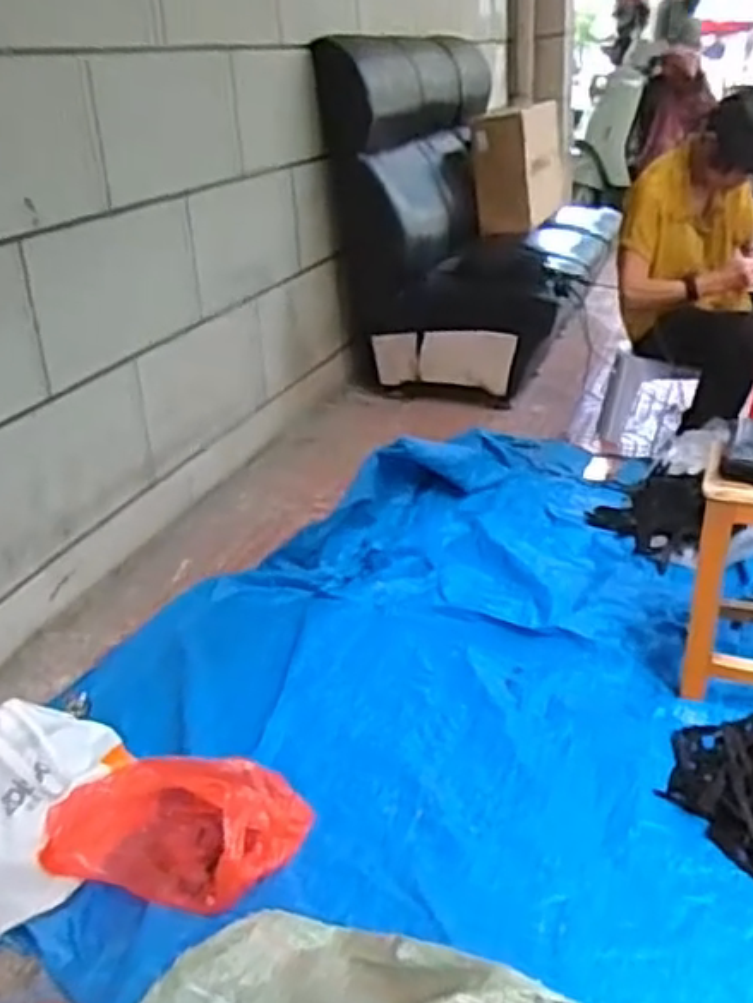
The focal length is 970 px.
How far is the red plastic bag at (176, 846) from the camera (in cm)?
128.2
